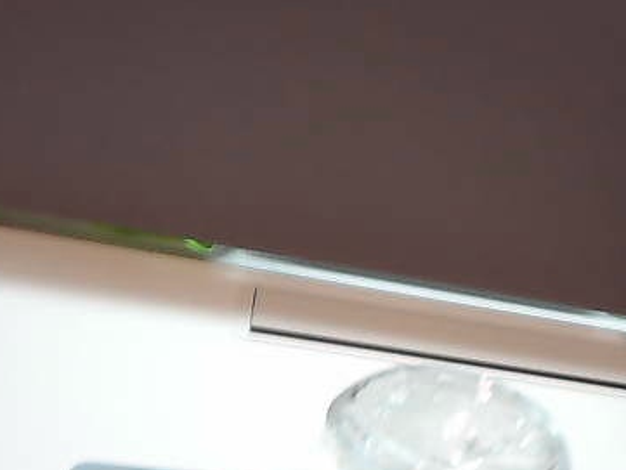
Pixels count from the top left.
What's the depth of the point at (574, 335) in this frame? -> I'd estimate 30.0 inches.
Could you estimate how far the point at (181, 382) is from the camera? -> Around 21.7 inches.
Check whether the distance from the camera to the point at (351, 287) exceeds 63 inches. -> no
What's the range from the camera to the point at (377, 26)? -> Estimated at 26.9 inches.
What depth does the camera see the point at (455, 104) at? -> Approximately 27.8 inches.
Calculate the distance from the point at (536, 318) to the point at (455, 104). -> Just about 9.4 inches.
